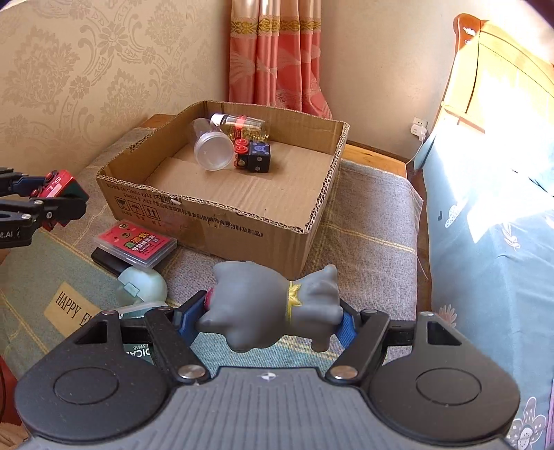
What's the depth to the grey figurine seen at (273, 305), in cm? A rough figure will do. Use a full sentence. The grey figurine seen at (273, 305) lies at roughly 11 cm from the camera.
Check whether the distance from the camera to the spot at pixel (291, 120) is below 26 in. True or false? true
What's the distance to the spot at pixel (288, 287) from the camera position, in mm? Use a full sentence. From the viewpoint of this photo, the spot at pixel (288, 287) is 122 mm away.
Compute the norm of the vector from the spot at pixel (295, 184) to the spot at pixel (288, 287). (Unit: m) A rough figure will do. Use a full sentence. The vector from the spot at pixel (295, 184) to the spot at pixel (288, 287) has a length of 0.24 m.
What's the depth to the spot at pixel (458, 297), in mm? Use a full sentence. Looking through the camera, the spot at pixel (458, 297) is about 546 mm away.
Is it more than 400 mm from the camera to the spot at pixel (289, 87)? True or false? true
